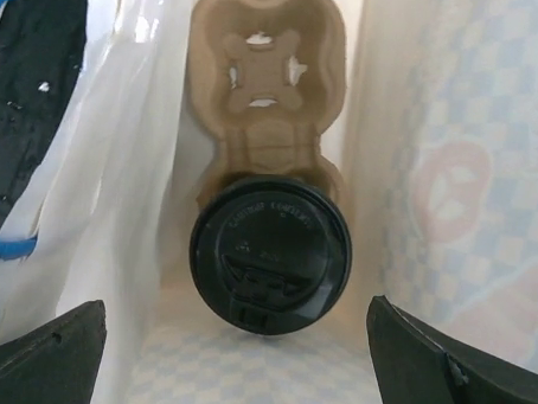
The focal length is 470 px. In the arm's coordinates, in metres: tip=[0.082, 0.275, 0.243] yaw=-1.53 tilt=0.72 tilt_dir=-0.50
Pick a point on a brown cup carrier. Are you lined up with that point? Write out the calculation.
Brown cup carrier: pixel (268, 111)
Spot straight below the gripper: (115, 202)
Error right in the image ≈ 0.119 m
Error up in the image ≈ 0.066 m
Image right, in the arm's axes = (cos(yaw), sin(yaw)) = (cos(-1.53), sin(-1.53)) = (0.041, -0.999)
Image up, in the arm's axes = (-sin(yaw), cos(yaw)) = (0.999, 0.041)
Move = error right × image right + error up × image up = 0.119 × (0.041, -0.999) + 0.066 × (0.999, 0.041) = (0.071, -0.116) m
Target = tip + move = (0.082, 0.275) + (0.071, -0.116) = (0.153, 0.159) m
Length of the move = √(0.071² + (-0.116)²) = 0.136 m
Lined up (within 0.02 m)? 0.136 ≥ 0.02, so no
